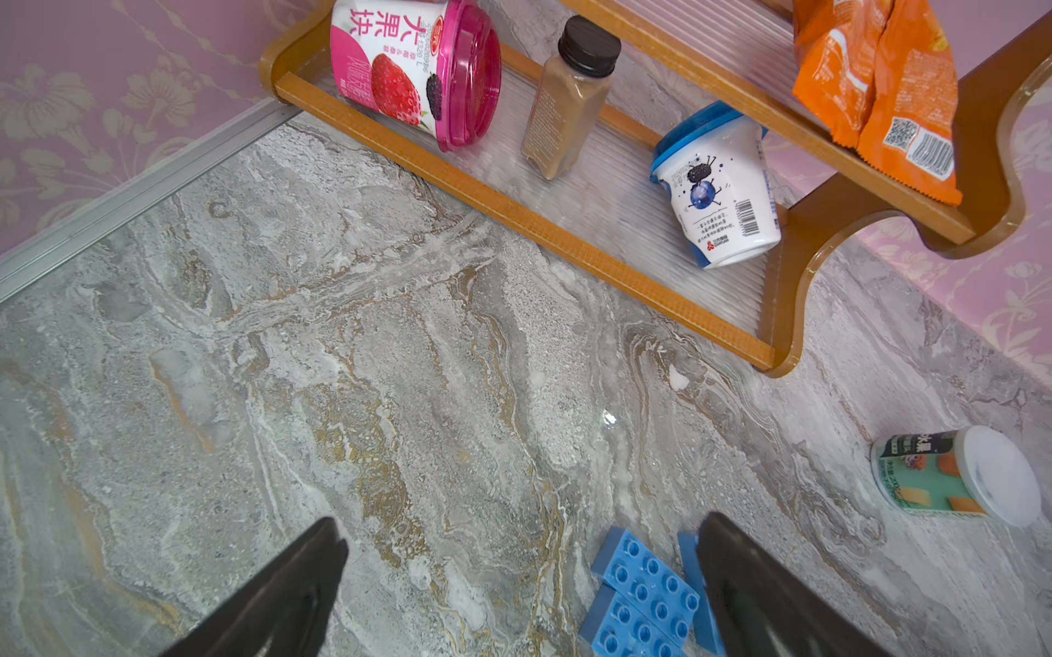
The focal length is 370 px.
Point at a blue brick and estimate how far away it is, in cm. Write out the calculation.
Position in the image: (630, 569)
Opposite edges: (631, 604), (666, 565)
Span in pixels = √((666 - 631)² + (604 - 565)²) = 52 px
Real span ≈ 3.2 cm
Distance = focal length · real span / span in pixels = 370 · 3.2 / 52 = 22.8 cm
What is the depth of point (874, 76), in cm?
21.2
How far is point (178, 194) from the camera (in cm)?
25.4
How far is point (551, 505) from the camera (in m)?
0.252
